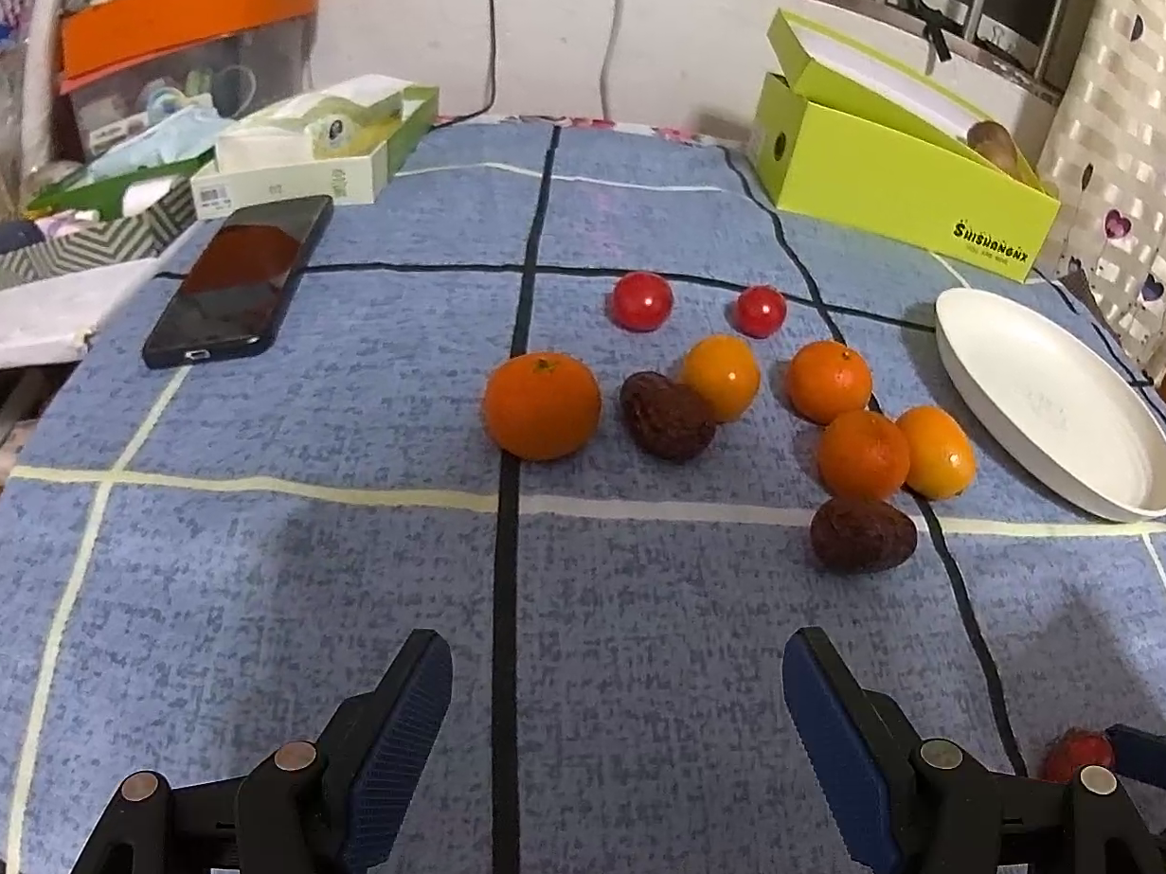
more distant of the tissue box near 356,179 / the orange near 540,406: the tissue box
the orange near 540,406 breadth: 40 mm
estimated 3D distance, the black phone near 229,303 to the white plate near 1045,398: 460 mm
